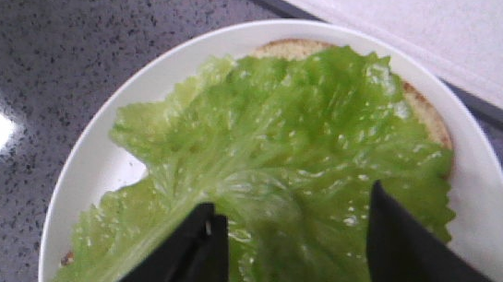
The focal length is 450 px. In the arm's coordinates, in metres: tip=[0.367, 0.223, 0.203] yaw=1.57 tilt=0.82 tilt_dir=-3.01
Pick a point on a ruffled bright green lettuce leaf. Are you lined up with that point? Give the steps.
Ruffled bright green lettuce leaf: pixel (283, 142)
Going straight down, the gripper lands at: (313, 254)
Gap right in the image: about -0.010 m
Gap up in the image: about 0.040 m
Image right, in the arm's axes = (cos(yaw), sin(yaw)) = (cos(1.57), sin(1.57)) = (0.001, 1.000)
Image up, in the arm's axes = (-sin(yaw), cos(yaw)) = (-1.000, 0.001)
Move = gap right * image right + gap up * image up = -0.010 * (0.001, 1.000) + 0.040 * (-1.000, 0.001) = (-0.040, -0.010) m
Goal = tip + move = (0.367, 0.223) + (-0.040, -0.010) = (0.327, 0.213) m
Length of the move = sqrt((-0.040)^2 + (-0.010)^2) = 0.041 m
Lined up (within 0.02 m)? 0.041 >= 0.02, so no
